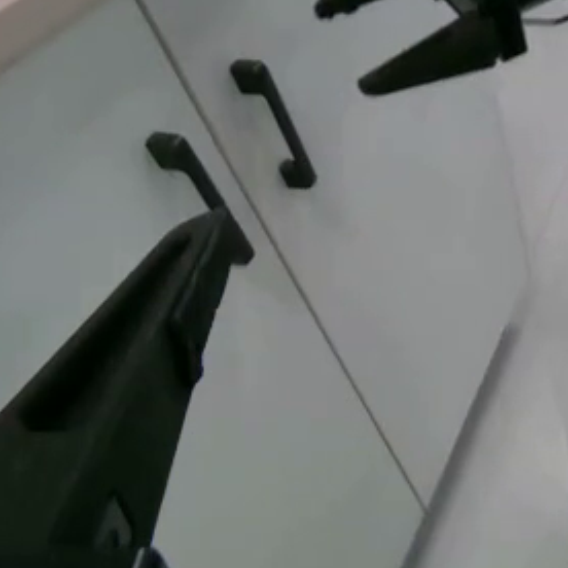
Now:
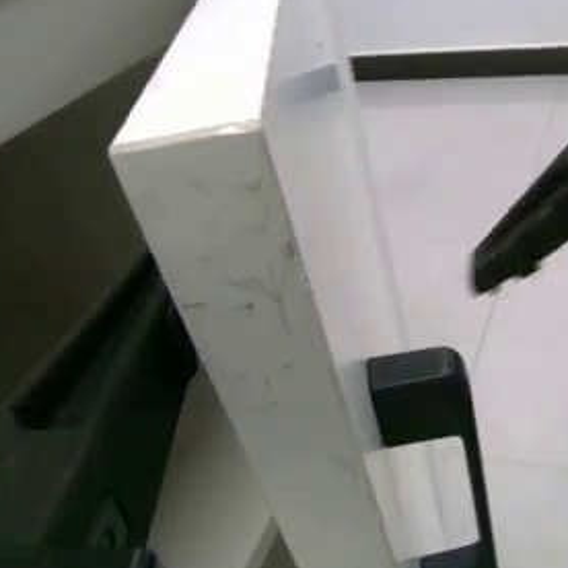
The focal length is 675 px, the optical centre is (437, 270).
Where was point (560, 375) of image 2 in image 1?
out of view
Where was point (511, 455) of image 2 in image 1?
out of view
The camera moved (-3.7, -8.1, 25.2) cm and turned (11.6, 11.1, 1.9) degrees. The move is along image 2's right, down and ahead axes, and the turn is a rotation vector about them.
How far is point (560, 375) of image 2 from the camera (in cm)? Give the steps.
Same point in image 1: out of view, so can't triangulate
Depth: about 107.3 cm
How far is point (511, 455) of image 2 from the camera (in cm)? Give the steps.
Same point in image 1: out of view, so can't triangulate
Depth: about 94.9 cm
